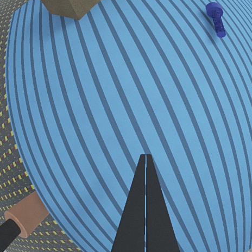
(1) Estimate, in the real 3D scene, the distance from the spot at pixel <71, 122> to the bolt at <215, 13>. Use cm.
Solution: ~34.7 cm
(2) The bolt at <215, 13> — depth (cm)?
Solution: The depth is 16.0 cm.
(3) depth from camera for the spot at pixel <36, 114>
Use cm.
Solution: Close to 21.3 cm.
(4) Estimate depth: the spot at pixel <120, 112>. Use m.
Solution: The depth is 0.201 m.
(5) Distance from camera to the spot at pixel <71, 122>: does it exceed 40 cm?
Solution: no
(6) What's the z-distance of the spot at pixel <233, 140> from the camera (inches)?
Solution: The camera is 7.3 in from the spot at pixel <233, 140>.
